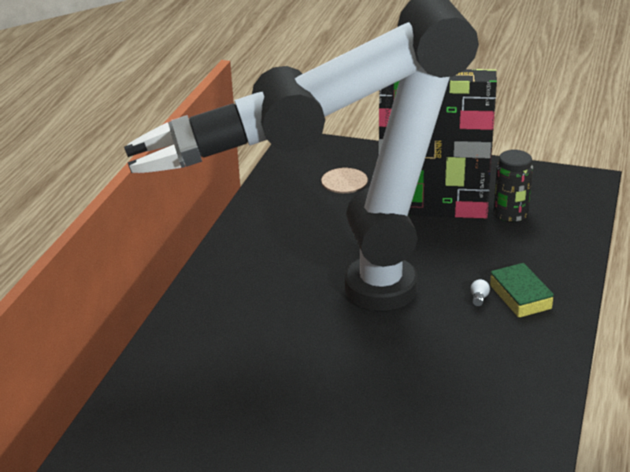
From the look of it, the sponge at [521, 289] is 5.6 feet from the camera.
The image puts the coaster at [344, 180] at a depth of 6.8 feet.
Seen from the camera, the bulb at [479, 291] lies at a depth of 5.6 feet.
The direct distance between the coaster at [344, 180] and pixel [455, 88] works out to 1.1 feet.
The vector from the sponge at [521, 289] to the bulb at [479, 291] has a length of 0.2 feet.
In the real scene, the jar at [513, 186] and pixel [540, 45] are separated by 7.6 feet, point to point.
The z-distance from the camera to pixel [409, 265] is 5.8 feet.
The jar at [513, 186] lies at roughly 6.2 feet from the camera.
